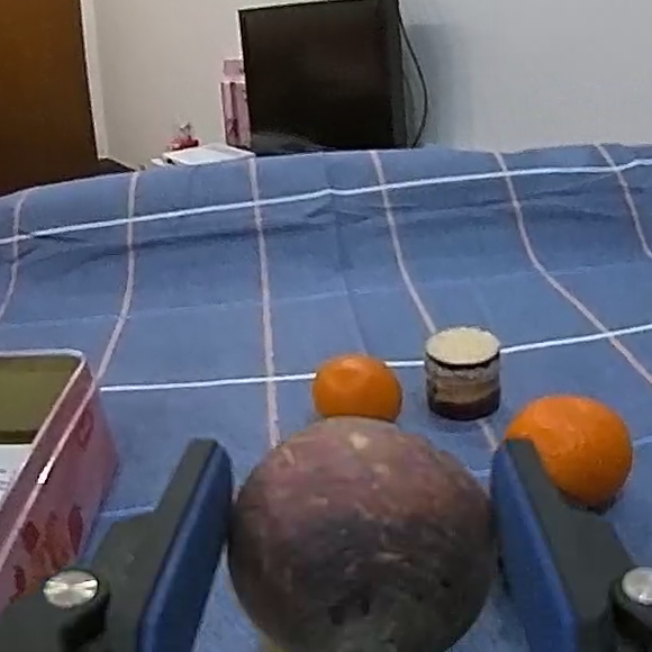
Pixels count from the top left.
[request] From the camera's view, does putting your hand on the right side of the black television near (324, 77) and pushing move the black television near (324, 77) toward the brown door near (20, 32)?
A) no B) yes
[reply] B) yes
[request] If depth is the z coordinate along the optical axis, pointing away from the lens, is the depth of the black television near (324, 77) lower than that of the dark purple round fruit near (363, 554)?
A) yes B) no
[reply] B) no
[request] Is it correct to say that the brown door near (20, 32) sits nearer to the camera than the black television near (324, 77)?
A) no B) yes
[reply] A) no
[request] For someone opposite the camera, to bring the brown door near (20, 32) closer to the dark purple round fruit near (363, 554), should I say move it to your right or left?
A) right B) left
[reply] B) left
